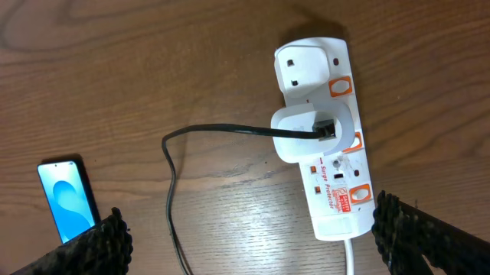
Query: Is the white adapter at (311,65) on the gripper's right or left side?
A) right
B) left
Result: A
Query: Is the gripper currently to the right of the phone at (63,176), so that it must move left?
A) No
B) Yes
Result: B
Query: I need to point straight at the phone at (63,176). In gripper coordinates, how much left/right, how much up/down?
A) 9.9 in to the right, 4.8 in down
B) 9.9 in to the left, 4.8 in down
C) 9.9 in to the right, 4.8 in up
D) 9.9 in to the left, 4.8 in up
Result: B
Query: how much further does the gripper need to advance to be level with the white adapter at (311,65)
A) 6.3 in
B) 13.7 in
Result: A
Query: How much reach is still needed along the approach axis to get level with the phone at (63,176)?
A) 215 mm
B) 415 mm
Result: A
